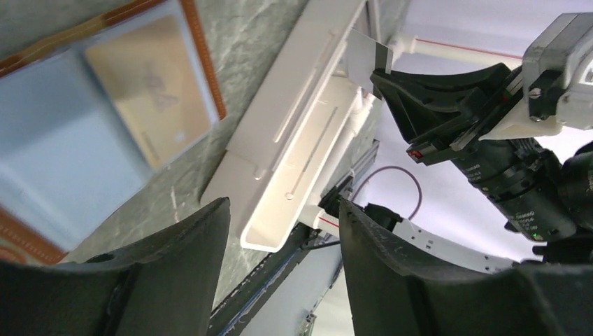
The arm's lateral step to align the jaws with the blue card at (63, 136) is 11.1 centimetres left.
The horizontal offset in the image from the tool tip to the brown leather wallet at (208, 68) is 5.9 centimetres left.
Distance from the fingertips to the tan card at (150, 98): 10.8 centimetres.
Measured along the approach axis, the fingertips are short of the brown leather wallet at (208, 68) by 11.5 centimetres.
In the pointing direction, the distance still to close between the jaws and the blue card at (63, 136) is 2.6 centimetres.
